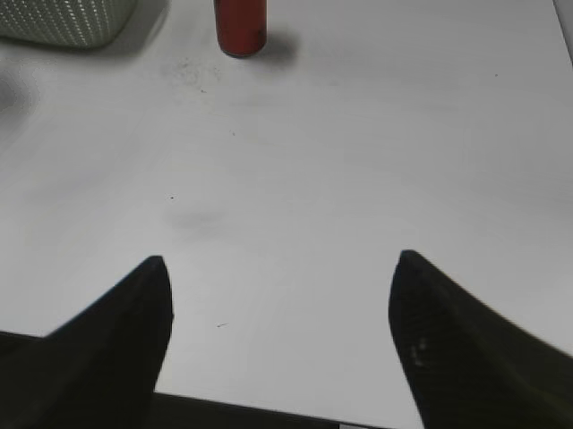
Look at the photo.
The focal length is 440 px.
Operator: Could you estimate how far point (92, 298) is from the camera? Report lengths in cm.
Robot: 32.5
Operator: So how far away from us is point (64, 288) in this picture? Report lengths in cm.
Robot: 32.6
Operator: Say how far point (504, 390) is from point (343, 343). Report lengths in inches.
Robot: 9.9
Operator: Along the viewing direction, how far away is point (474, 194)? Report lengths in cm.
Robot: 38.6
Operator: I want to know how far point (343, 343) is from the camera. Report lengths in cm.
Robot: 30.8
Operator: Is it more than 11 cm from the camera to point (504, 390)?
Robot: no
